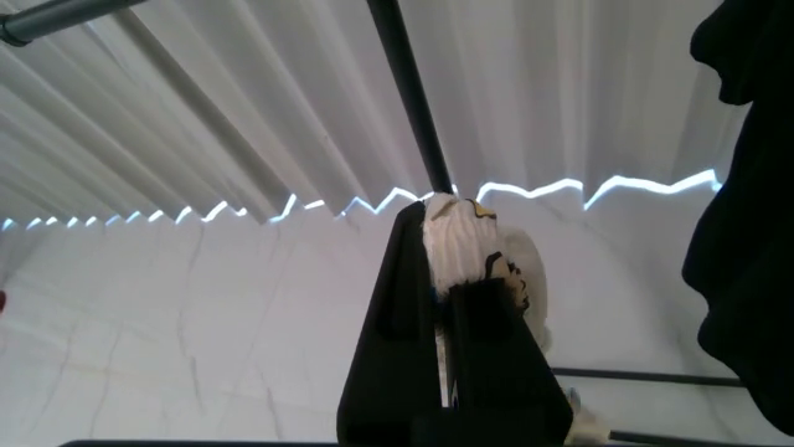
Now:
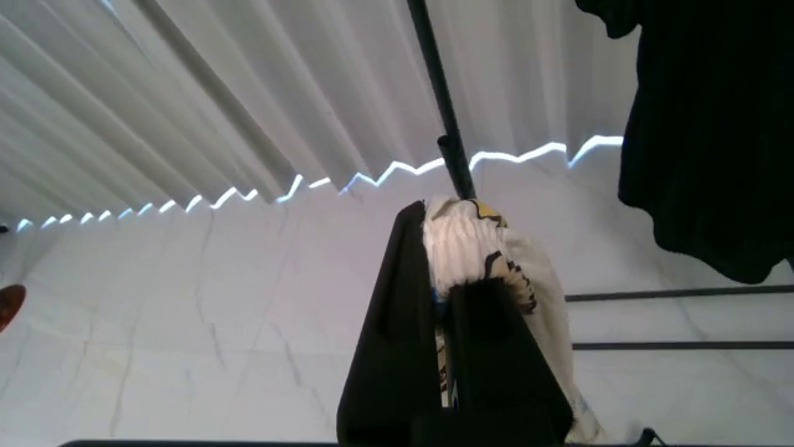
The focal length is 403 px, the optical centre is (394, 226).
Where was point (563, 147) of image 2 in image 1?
[580, 184]
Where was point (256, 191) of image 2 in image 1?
[246, 210]
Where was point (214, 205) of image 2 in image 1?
[204, 218]
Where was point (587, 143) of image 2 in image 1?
[606, 183]
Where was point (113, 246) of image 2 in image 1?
[98, 255]
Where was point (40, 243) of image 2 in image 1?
[24, 245]
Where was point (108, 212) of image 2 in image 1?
[95, 218]
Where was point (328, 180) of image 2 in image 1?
[323, 203]
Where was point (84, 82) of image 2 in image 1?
[61, 91]
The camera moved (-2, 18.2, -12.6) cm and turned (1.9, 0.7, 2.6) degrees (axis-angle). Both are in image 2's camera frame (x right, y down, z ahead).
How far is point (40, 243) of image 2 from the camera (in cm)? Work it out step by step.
In image 1: (24, 245)
Lens distortion: small
Without the rotation = (24, 245) rotated by (-1.9, -0.7, -2.6) degrees = (15, 276)
Disparity in y = 276 - 243 = 33 px
Pixels from centre = 276 - 226 = 50 px
Depth = (focal length · move down - pixels from centre · move ahead) / disparity = (403 · 18.2 - 50 · (-12.6)) / 33 = (7334.6 - (-630)) / 33 = 7964.6 / 33 = 241.4 cm
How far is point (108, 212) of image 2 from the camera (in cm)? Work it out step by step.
In image 1: (95, 218)
Lens distortion: small
Without the rotation = (95, 218) rotated by (-1.9, -0.7, -2.6) degrees = (87, 245)
Disparity in y = 245 - 212 = 33 px
Pixels from centre = 245 - 226 = 19 px
Depth = (focal length · move down - pixels from centre · move ahead) / disparity = (403 · 18.2 - 19 · (-12.6)) / 33 = (7334.6 - (-239.4)) / 33 = 7574 / 33 = 229.5 cm
